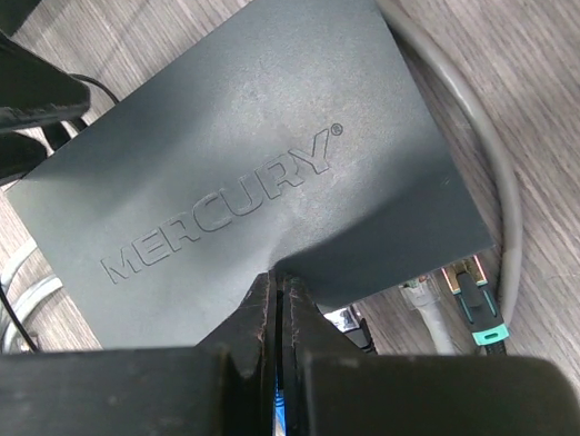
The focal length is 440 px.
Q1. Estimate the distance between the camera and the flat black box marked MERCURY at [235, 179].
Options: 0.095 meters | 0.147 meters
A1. 0.147 meters

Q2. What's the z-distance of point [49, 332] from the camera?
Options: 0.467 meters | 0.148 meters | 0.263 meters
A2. 0.263 meters

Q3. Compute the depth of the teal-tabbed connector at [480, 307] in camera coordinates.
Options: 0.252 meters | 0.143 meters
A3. 0.143 meters

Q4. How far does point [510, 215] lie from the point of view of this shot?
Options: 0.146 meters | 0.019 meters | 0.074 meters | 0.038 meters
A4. 0.146 meters

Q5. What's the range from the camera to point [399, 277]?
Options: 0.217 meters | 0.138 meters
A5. 0.138 meters

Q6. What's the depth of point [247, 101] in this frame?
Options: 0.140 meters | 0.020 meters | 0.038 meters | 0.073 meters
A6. 0.140 meters

